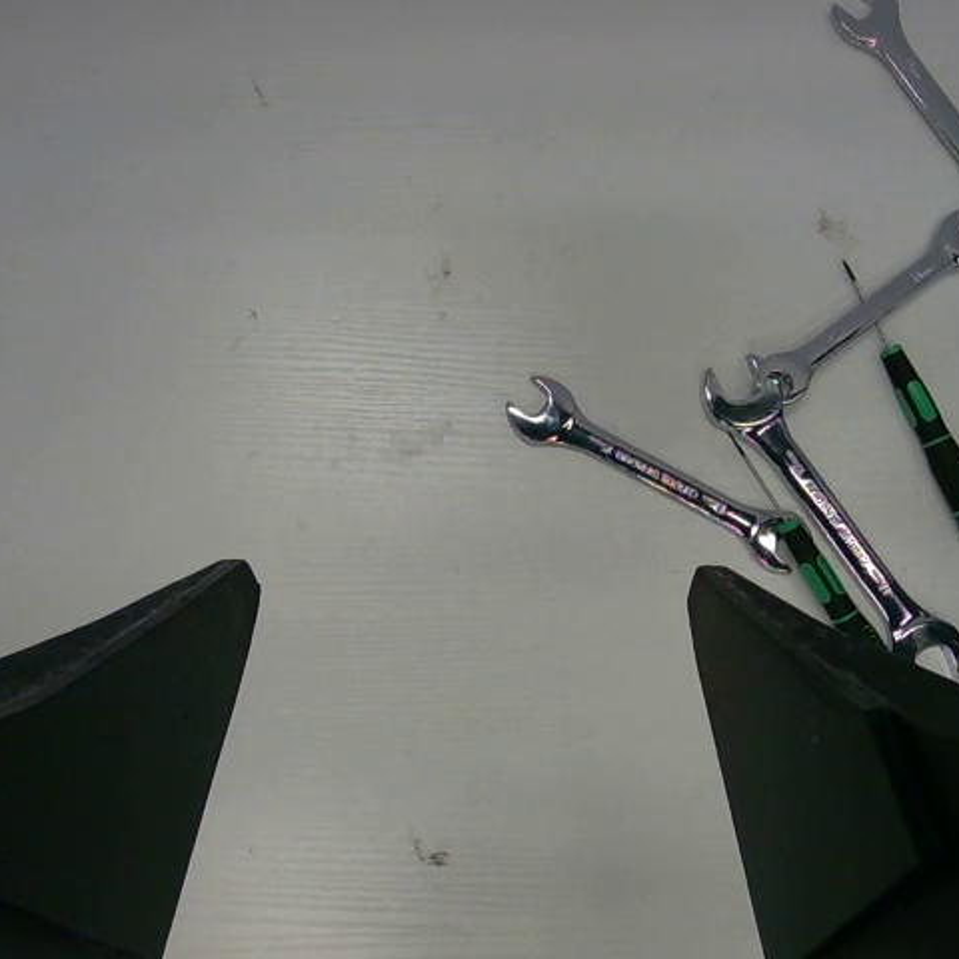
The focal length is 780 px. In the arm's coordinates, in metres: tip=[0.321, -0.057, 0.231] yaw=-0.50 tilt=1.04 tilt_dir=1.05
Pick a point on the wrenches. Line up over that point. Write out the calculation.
Wrenches: at (658, 482)
Spot straight below the gripper: (470, 598)
Offset right in the image ≈ 0.088 m
Offset up in the image ≈ 0.055 m
Image right, in the arm's axes = (cos(yaw), sin(yaw)) = (cos(-0.50), sin(-0.50)) = (0.878, -0.479)
Image up, in the arm's axes = (-sin(yaw), cos(yaw)) = (0.479, 0.878)
Move = offset right * image right + offset up * image up = 0.088 * (0.878, -0.479) + 0.055 * (0.479, 0.878) = (0.104, 0.006) m
Goal = tip + move = (0.321, -0.057) + (0.104, 0.006) = (0.425, -0.051) m
Length of the move = sqrt(0.104^2 + 0.006^2) = 0.104 m
Lined up before the move (within 0.02 m)? 0.104 >= 0.02, so no
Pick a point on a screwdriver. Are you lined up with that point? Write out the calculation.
Screwdriver: at (818, 570)
Spot straight below the gripper: (470, 598)
Offset right in the image ≈ 0.158 m
Offset up in the image ≈ 0.013 m
Image right, in the arm's axes = (cos(yaw), sin(yaw)) = (cos(-0.50), sin(-0.50)) = (0.878, -0.479)
Image up, in the arm's axes = (-sin(yaw), cos(yaw)) = (0.479, 0.878)
Move = offset right * image right + offset up * image up = 0.158 * (0.878, -0.479) + 0.013 * (0.479, 0.878) = (0.145, -0.064) m
Goal = tip + move = (0.321, -0.057) + (0.145, -0.064) = (0.466, -0.121) m
Length of the move = sqrt(0.145^2 + (-0.064)^2) = 0.158 m
Lined up (within 0.02 m)? 0.158 >= 0.02, so no
